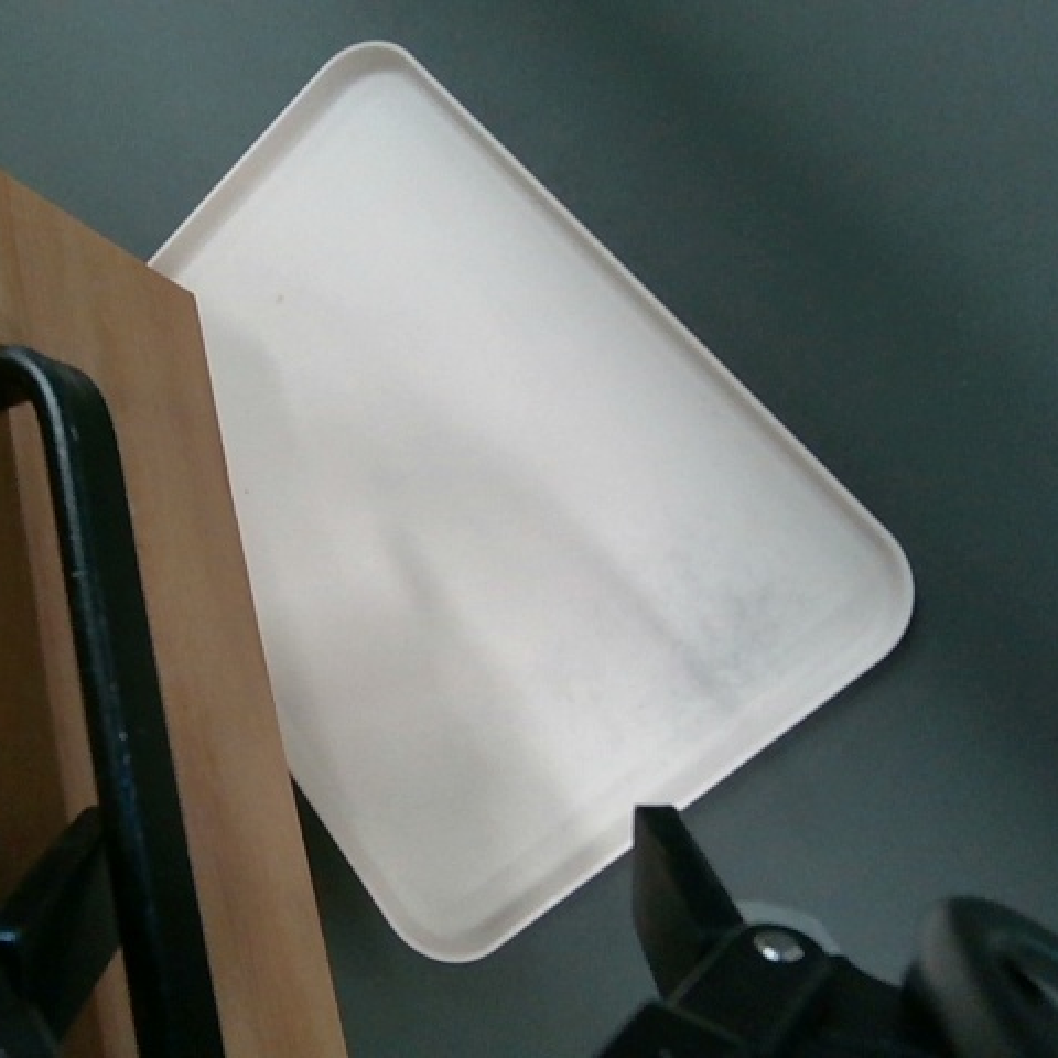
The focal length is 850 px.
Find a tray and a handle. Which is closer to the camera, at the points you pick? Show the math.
Tray: at (549, 598), depth ≈ 38.0 cm
Handle: at (117, 704), depth ≈ 13.9 cm
Compare the depths: 13.9 < 38.0
Closer: handle
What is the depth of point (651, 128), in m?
0.38
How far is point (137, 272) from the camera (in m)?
0.25
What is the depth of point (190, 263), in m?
0.47
